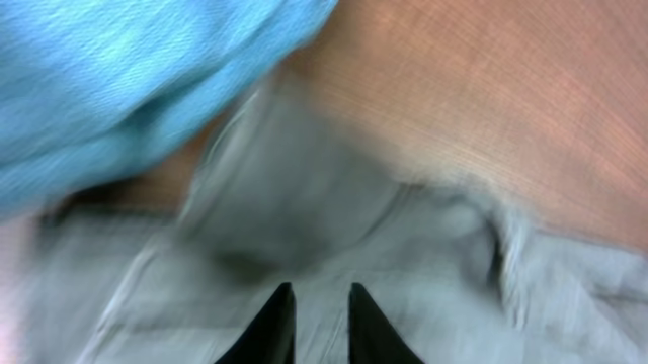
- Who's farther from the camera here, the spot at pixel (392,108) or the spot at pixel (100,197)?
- The spot at pixel (392,108)
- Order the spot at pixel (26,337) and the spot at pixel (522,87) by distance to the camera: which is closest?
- The spot at pixel (26,337)
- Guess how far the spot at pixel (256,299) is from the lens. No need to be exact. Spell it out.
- Fourteen centimetres
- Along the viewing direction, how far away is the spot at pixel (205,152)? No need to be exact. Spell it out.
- Twelve centimetres
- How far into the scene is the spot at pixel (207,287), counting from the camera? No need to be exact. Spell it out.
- Thirteen centimetres
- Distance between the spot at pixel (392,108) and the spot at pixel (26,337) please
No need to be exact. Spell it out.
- Sixteen centimetres
